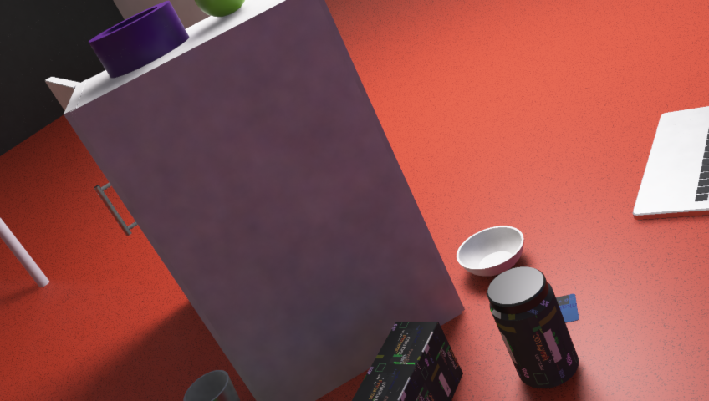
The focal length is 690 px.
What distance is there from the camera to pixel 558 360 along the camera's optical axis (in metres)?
0.779

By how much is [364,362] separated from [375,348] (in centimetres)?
2.6

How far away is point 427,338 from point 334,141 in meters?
0.265

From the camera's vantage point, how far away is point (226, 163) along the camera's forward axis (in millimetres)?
815

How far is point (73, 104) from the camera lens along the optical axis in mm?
784

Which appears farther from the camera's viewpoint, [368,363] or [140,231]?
[140,231]

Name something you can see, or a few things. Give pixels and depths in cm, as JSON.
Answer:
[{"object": "bowl", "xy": [491, 251], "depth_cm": 107.5}, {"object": "jar", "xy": [533, 327], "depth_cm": 75.5}]

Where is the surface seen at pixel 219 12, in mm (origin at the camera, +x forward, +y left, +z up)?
(852, 168, 234)

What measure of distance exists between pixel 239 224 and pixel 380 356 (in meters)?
0.236

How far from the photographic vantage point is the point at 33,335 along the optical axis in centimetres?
156.4

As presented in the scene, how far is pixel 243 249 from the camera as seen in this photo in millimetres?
856

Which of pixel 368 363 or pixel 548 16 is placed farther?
pixel 548 16

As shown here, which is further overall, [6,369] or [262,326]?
[6,369]

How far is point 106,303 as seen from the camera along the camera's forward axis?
1.543 metres

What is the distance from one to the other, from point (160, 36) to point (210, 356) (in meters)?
0.590

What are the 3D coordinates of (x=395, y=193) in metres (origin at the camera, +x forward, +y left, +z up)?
(0.894, -0.054, 0.009)

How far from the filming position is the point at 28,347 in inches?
59.75

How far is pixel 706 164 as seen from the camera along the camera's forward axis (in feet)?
3.343
